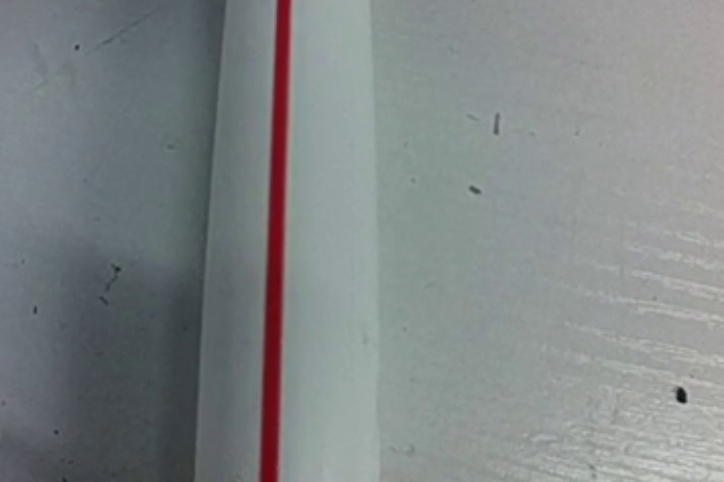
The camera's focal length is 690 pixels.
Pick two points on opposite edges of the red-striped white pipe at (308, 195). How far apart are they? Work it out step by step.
True size ≈ 2.5 cm
Edge pixels: (211, 194), (374, 196)
Size in pixels = √((374 − 211)² + (196 − 194)²) = 163 px
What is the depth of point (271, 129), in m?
0.105
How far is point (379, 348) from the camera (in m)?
0.107
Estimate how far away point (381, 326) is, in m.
0.109
